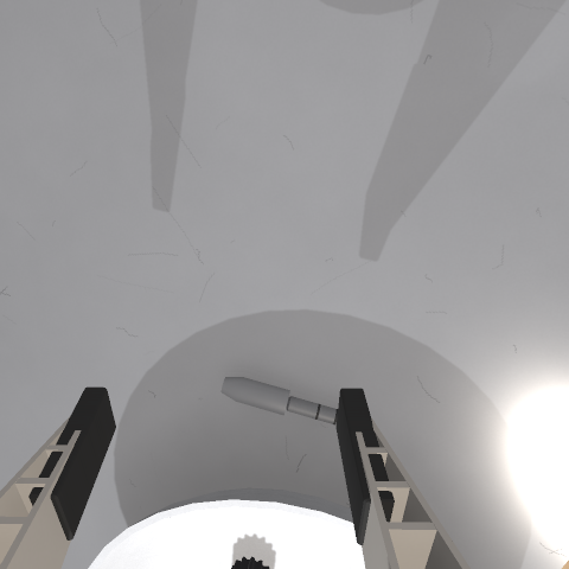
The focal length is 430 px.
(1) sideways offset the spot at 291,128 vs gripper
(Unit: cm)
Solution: 2.1 right
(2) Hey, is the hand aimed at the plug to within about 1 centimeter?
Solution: no
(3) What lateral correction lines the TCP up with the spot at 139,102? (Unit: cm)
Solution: 3.7 left
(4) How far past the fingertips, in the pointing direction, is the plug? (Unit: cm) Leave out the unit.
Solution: 3.0
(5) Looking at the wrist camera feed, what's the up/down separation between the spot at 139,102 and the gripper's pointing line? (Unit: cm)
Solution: 8.2 up
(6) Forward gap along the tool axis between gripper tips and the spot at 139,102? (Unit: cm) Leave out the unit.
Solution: 7.7
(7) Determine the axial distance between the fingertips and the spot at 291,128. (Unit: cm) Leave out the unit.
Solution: 6.5
